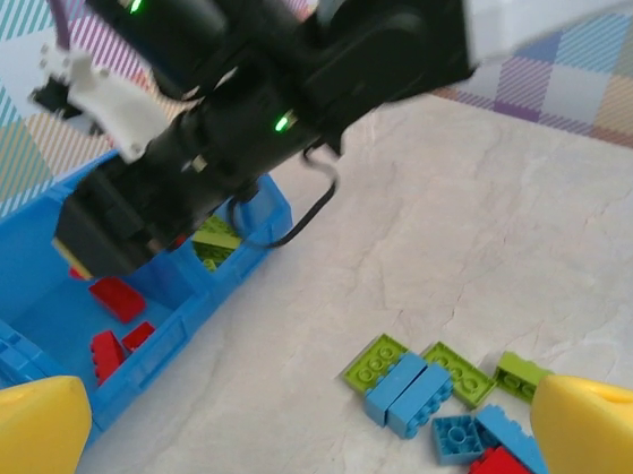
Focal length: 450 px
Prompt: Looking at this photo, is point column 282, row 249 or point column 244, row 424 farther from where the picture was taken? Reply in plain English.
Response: Of point column 282, row 249 and point column 244, row 424, the one sitting further away is point column 282, row 249.

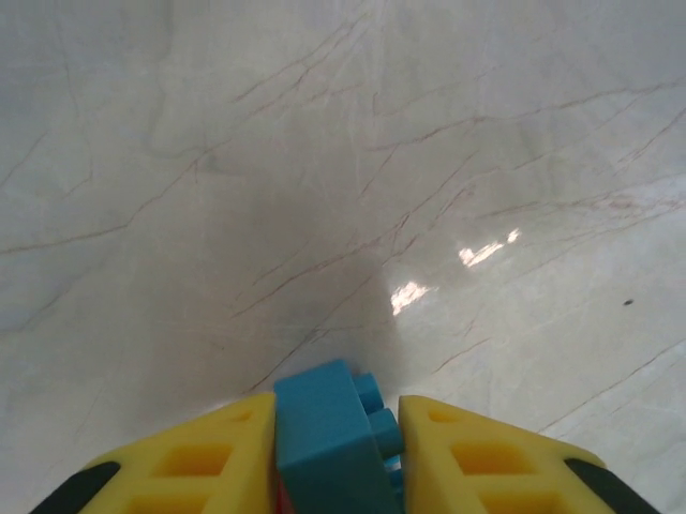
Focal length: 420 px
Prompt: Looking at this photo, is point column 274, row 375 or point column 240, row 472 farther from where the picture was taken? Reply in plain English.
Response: Of point column 274, row 375 and point column 240, row 472, the one sitting further away is point column 274, row 375.

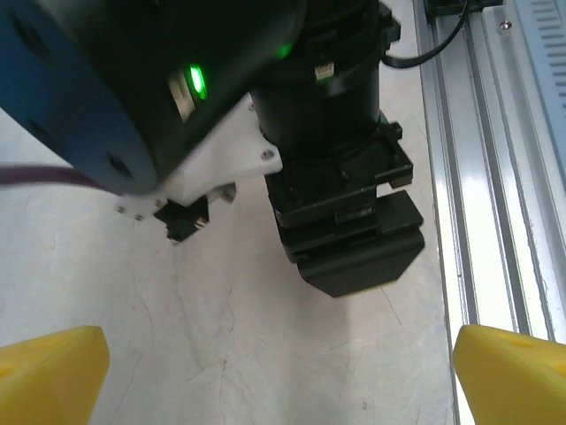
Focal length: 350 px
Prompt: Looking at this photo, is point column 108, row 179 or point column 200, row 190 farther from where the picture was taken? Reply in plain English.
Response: Of point column 108, row 179 and point column 200, row 190, the one sitting further away is point column 200, row 190.

